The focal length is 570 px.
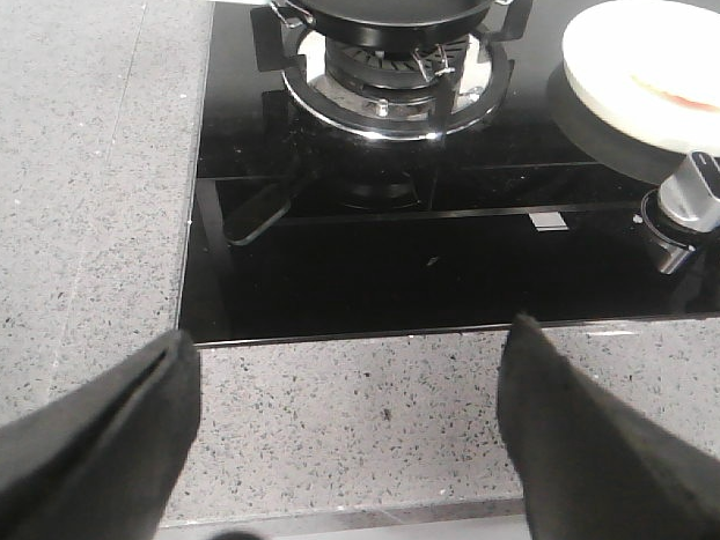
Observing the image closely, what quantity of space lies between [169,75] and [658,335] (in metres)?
0.392

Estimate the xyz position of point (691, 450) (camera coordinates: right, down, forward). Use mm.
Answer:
(43, 24, 76)

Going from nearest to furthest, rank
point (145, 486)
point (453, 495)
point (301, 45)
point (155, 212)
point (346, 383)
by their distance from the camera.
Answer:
point (145, 486)
point (453, 495)
point (346, 383)
point (155, 212)
point (301, 45)

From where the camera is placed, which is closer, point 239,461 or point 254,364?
point 239,461

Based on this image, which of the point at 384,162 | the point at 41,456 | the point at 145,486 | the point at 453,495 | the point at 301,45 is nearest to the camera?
the point at 41,456

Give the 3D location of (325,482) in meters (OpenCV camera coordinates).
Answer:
(-0.016, 0.100, 0.273)

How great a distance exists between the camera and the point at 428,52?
0.369m

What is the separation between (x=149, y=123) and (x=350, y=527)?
308mm

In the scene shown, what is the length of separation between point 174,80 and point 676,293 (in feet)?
1.266

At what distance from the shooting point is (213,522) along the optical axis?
0.263 m

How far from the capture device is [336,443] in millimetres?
283

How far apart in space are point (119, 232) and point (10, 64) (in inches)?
8.33

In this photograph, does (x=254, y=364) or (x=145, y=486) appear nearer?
(x=145, y=486)

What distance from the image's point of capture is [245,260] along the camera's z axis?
0.341 metres

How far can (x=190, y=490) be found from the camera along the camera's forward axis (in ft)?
0.882

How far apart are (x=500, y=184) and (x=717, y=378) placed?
16.9 cm

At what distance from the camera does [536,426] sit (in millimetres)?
101

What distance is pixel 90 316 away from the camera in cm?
32.1

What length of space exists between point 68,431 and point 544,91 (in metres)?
0.443

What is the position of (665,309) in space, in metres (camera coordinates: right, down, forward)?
(0.177, 0.023, 0.331)

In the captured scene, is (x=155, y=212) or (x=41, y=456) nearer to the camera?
(x=41, y=456)

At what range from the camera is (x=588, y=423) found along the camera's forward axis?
0.087m

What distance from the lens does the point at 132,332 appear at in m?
0.316
